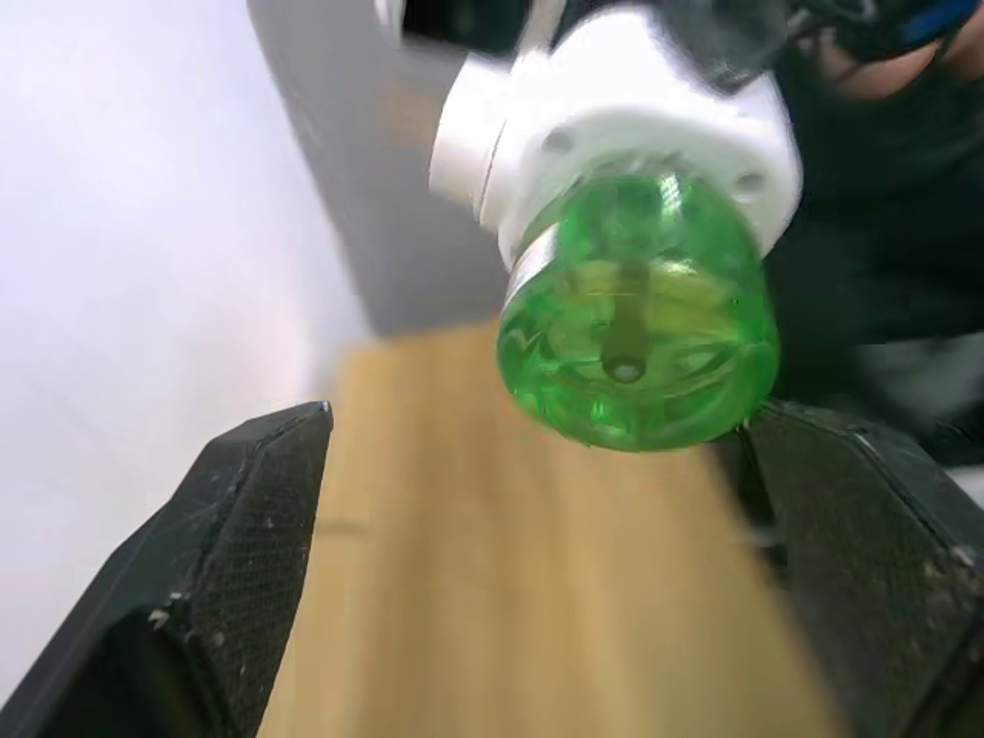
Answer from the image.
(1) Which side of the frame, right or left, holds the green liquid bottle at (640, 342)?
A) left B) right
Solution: B
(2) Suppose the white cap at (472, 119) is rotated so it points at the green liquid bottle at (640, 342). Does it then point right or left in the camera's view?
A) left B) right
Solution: B
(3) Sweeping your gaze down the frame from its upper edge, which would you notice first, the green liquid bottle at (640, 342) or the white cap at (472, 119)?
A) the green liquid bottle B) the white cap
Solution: B
